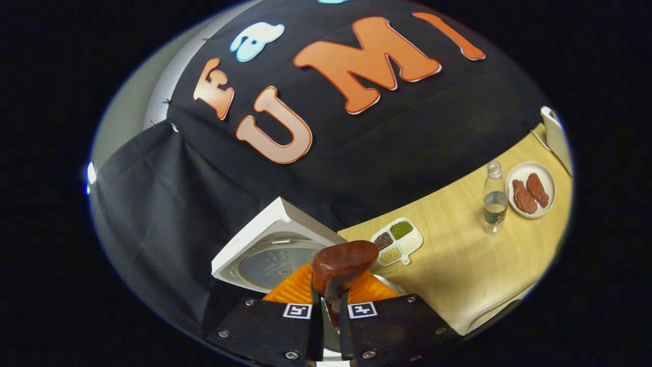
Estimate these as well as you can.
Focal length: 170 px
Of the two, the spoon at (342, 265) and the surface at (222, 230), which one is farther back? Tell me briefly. That's the surface at (222, 230).
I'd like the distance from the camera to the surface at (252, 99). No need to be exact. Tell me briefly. About 45 centimeters from the camera.
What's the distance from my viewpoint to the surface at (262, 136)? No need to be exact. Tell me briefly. Looks like 55 centimeters.
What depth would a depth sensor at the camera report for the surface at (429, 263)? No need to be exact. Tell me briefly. Roughly 33 centimeters from the viewpoint.
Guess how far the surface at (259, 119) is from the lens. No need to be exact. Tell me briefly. It's about 51 centimeters away.
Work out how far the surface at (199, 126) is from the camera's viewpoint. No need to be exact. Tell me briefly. Roughly 53 centimeters.
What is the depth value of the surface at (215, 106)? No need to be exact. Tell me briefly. About 47 centimeters from the camera.
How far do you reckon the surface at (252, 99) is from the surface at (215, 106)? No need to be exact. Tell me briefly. Just about 20 centimeters.
